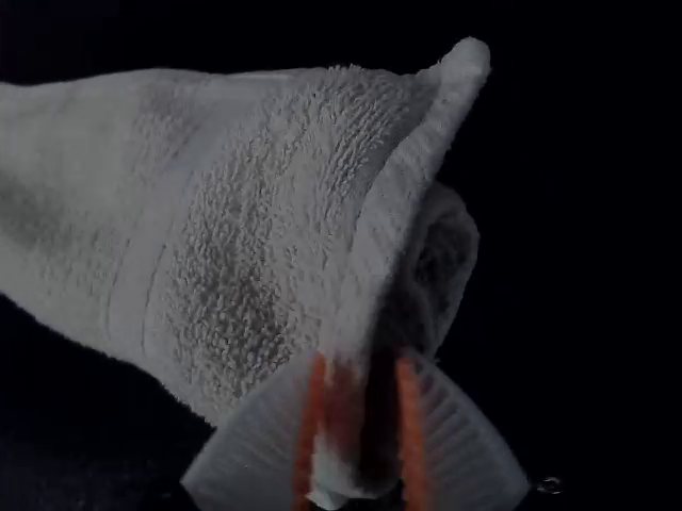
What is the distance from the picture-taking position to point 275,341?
13.1cm

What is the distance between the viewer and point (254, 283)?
134 millimetres

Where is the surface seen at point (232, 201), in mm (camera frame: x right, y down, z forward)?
(-28, -16, 139)

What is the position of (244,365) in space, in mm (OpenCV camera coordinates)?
(-24, 23, 133)

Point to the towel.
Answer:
(255, 223)

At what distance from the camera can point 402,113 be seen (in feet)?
0.399

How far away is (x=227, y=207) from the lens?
139 mm

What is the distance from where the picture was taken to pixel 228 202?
0.139 meters

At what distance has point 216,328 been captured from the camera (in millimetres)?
136

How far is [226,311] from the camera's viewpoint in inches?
5.32

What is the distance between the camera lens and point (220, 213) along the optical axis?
0.139 m
